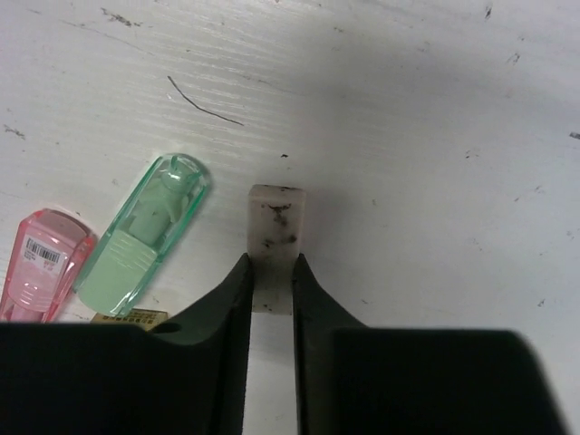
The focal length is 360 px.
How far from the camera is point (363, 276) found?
15.1cm

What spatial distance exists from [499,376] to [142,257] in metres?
0.133

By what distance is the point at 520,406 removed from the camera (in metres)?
0.029

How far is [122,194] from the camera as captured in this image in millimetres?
140

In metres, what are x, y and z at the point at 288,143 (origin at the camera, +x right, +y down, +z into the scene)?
(-0.001, -0.028, 0.124)

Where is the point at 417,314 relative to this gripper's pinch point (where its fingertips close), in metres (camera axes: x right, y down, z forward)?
(0.064, 0.024, 0.010)

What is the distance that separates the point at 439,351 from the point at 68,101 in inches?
5.47

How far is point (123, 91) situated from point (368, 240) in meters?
0.104

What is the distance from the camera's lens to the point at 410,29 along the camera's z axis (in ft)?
0.342

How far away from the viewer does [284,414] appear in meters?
0.204

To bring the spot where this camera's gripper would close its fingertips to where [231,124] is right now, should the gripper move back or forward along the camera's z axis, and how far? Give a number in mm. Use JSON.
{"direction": "back", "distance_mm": 27}

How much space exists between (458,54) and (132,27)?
0.100 meters

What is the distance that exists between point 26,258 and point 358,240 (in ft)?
0.442

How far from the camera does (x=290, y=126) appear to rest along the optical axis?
0.397 ft

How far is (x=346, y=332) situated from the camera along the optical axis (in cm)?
3.3

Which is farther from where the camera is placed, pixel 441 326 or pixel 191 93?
pixel 441 326

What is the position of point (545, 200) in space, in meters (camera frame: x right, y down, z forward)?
(0.093, -0.008, 0.128)

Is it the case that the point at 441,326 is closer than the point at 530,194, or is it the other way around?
the point at 530,194

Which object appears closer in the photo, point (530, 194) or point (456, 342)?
point (456, 342)

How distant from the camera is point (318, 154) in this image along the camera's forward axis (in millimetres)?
125

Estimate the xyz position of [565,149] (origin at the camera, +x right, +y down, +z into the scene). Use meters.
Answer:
(0.093, -0.025, 0.118)

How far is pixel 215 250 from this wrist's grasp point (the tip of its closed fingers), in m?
0.026

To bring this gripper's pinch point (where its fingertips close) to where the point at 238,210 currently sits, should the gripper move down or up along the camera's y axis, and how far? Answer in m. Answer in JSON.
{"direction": "up", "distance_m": 0.021}

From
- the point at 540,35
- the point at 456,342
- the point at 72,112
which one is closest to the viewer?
the point at 456,342

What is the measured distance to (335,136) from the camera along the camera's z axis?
0.400 ft

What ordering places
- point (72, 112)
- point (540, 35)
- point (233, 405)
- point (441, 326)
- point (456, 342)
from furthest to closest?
point (441, 326)
point (72, 112)
point (540, 35)
point (233, 405)
point (456, 342)

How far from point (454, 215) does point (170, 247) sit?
0.365 feet
